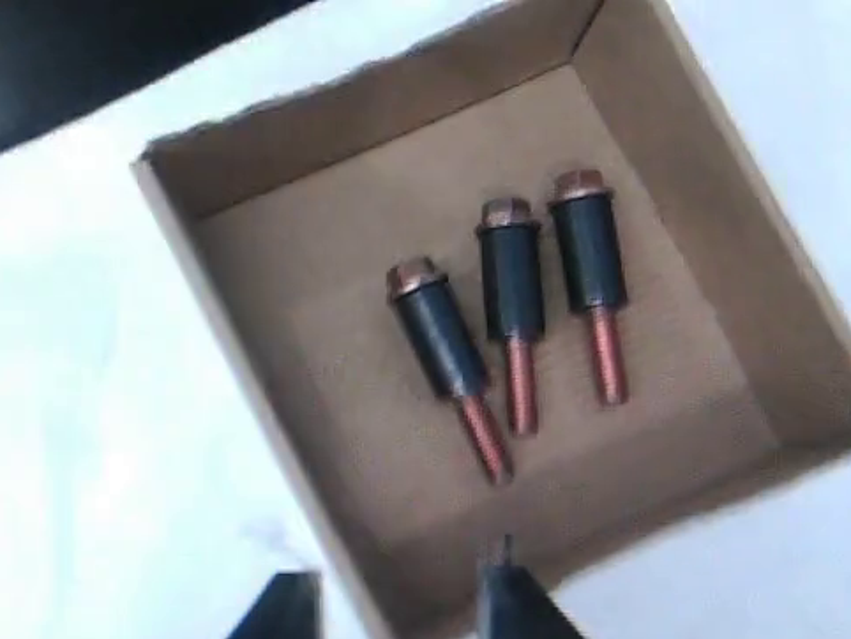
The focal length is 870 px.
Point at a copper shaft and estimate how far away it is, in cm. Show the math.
Pixel: (475, 415)
Endpoints: (469, 395), (503, 482)
Size in the image = √((503 − 469)² + (482 − 395)²) = 93 px
Actual size ≈ 3.0 cm
Depth = focal length × actual size / size in the image = 870 × 3.0 / 93 = 28.1 cm
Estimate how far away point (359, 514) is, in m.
0.280
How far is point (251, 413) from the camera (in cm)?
28.1
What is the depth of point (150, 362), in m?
0.280
